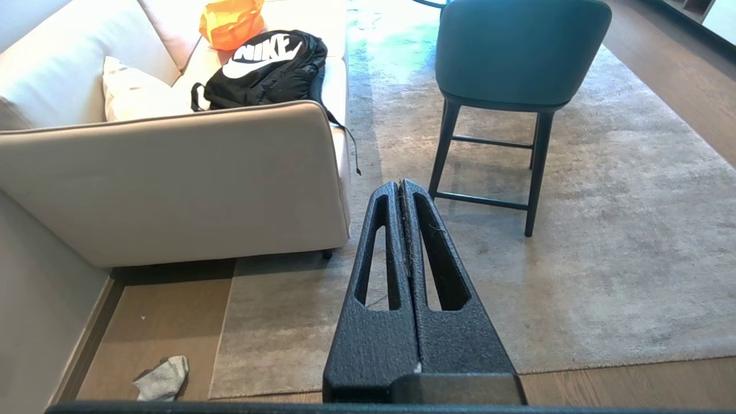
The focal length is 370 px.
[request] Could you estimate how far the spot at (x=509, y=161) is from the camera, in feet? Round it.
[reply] 5
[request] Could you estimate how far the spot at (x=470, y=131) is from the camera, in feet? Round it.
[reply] 6
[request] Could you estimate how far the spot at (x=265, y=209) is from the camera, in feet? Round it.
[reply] 3
